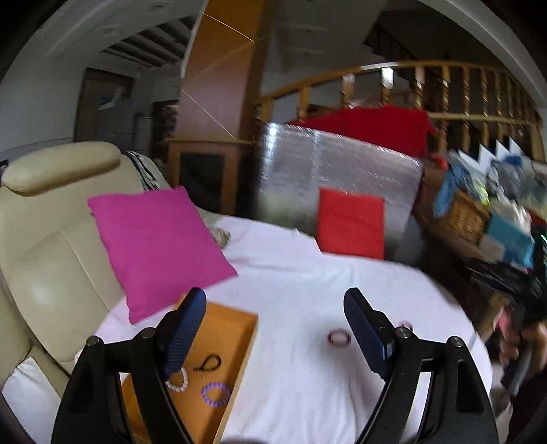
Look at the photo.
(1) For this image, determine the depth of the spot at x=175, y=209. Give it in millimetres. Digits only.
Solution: 614
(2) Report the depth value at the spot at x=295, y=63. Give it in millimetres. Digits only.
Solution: 3210
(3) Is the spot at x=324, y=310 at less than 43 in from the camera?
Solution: Yes
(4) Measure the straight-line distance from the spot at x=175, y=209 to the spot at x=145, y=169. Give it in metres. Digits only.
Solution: 0.412
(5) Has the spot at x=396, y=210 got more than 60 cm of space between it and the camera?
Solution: Yes
